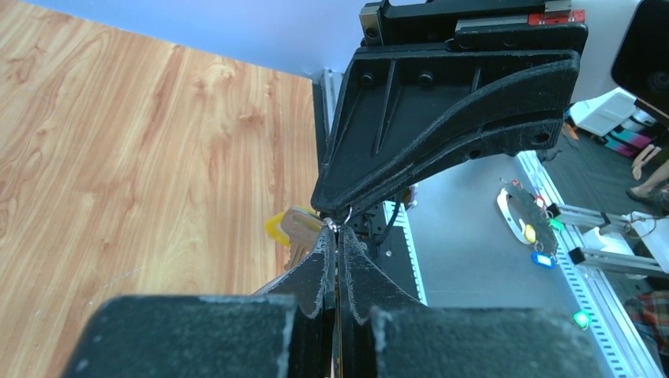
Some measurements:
> How far does the camera sit from the point at (95, 26)?
566 mm.
> How far does the camera sit from the point at (90, 278)?
353 mm.
> How far does the camera sit from the point at (218, 64)?
626 mm.
> How far does the camera sit from the point at (565, 327)?
33 mm.
> How far does the camera sit from the point at (145, 85)?
532 mm.
> How far does the camera sit from the point at (585, 257)?
666 mm.
